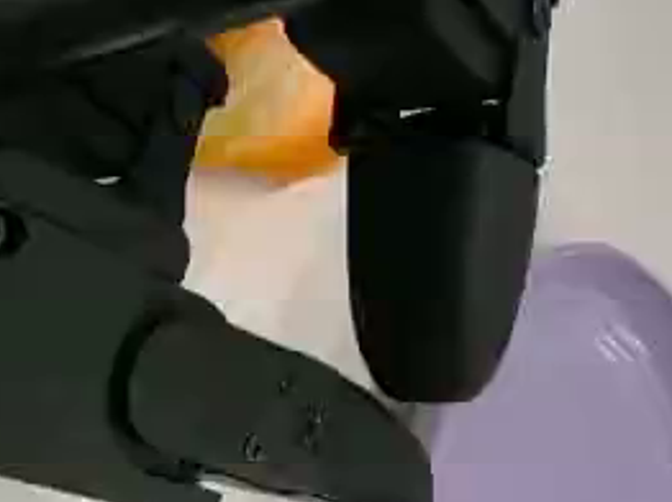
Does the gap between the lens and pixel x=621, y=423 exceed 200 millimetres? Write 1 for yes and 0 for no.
1
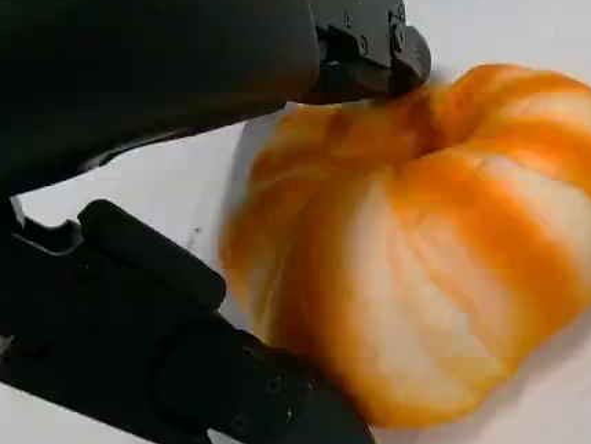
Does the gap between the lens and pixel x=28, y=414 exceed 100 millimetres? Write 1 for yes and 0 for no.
1
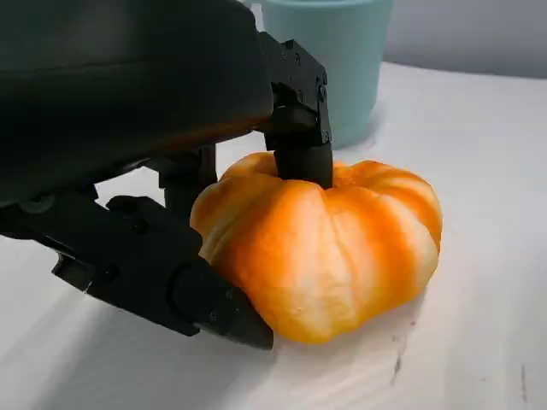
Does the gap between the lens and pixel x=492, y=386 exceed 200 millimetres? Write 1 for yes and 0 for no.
0
